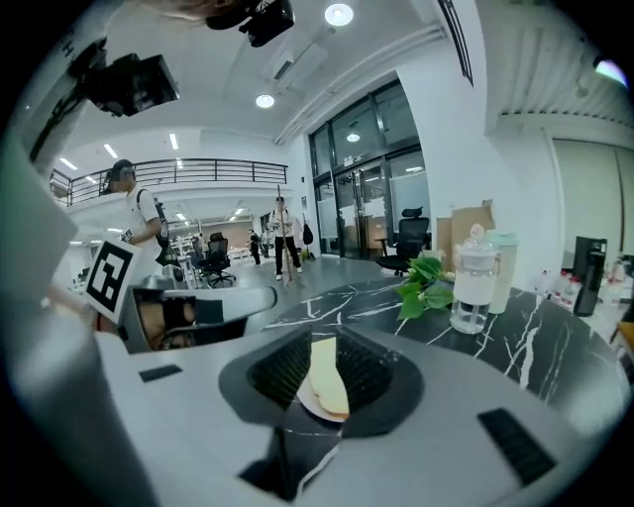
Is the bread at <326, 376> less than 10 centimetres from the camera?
No.
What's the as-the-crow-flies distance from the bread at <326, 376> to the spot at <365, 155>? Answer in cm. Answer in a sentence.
The distance is about 416 centimetres.
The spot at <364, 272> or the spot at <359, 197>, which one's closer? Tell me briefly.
The spot at <364, 272>, it seems.
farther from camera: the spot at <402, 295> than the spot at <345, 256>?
No.
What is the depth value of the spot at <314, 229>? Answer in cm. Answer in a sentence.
The spot at <314, 229> sits about 480 centimetres away.
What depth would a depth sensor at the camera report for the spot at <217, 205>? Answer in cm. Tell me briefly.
423 centimetres from the camera.
